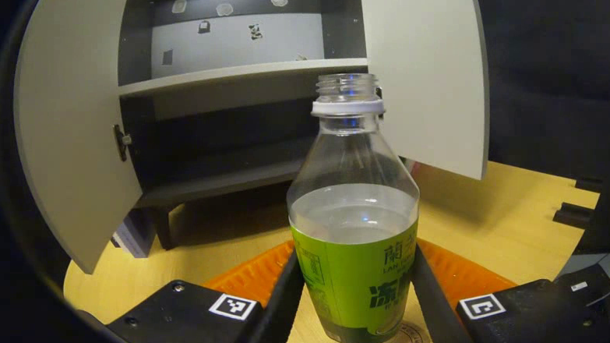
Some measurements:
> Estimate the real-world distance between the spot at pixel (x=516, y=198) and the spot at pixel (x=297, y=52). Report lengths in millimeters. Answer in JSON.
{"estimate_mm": 694}
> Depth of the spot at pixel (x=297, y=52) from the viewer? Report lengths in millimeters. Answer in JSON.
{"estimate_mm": 631}
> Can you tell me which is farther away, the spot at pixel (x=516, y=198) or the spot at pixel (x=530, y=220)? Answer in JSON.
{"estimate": "spot at pixel (x=516, y=198)"}
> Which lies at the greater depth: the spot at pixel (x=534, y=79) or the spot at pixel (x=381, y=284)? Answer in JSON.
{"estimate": "spot at pixel (x=534, y=79)"}
